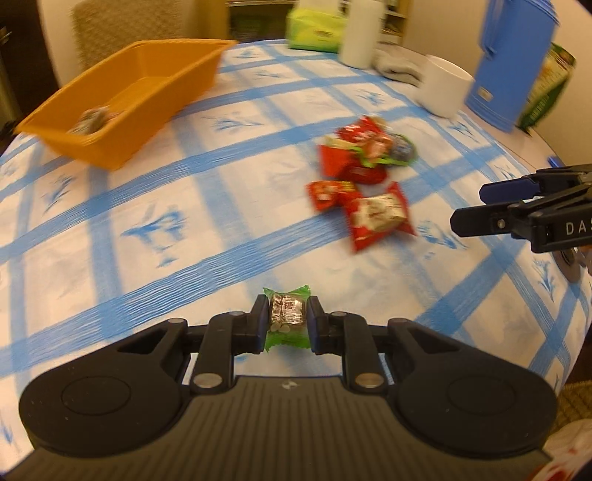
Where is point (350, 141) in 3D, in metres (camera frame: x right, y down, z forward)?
(0.067, -0.102, 0.287)

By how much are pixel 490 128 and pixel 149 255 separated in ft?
1.892

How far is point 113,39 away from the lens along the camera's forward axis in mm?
679

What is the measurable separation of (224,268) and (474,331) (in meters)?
0.209

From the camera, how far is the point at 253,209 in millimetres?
231

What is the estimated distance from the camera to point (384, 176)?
0.801ft

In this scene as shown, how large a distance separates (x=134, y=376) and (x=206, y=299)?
0.129 metres

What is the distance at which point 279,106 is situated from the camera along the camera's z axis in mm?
331

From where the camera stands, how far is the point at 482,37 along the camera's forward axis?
0.307 m

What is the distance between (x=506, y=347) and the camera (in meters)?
0.171

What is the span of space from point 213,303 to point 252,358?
0.047 metres

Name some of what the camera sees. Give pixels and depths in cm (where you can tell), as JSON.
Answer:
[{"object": "blue jug", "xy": [514, 63]}, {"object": "large red packet", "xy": [377, 216], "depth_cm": 20.5}, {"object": "green-wrapped candy", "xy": [286, 313], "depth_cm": 14.3}, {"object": "orange basket", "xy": [148, 92]}, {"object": "white mug", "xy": [442, 87], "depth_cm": 32.7}, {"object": "white bottle", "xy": [359, 33], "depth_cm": 39.1}]

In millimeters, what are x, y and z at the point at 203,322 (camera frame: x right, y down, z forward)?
(-58, 59, 173)

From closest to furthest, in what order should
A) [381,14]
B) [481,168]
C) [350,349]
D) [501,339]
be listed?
[350,349], [501,339], [481,168], [381,14]

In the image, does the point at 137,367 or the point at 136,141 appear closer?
the point at 137,367

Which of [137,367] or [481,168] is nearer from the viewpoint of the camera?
[137,367]

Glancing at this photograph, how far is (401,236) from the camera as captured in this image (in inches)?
8.92

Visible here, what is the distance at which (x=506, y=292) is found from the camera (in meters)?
0.201
